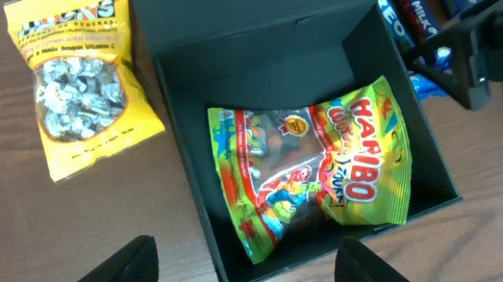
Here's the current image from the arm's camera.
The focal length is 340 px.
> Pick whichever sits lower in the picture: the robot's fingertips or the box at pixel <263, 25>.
the robot's fingertips
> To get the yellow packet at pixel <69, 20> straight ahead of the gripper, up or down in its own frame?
up
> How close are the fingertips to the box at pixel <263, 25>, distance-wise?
207 millimeters
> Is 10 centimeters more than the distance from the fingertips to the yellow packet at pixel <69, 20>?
no
